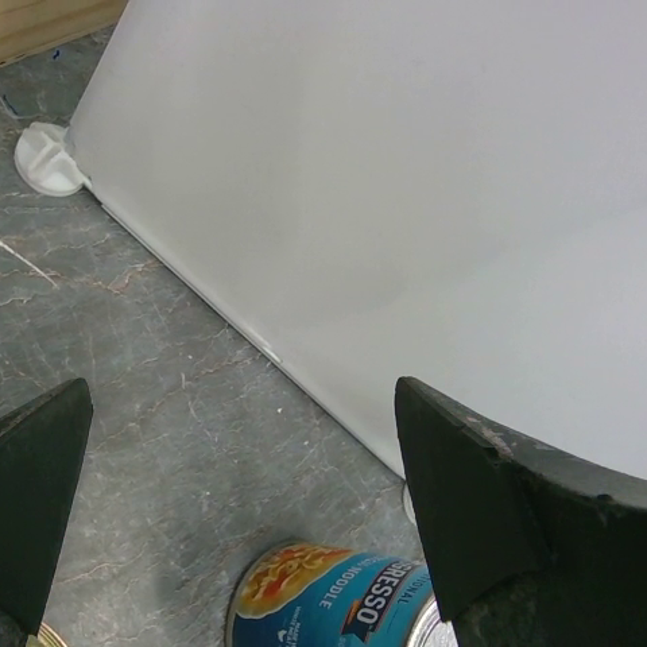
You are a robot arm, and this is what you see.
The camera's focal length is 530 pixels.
To line up with the gripper, the blue label at 367,600 should be shifted sideways, as seen in the image, to the left.
To align with the gripper, the can at 307,593 must be shifted in the image frame to the left.
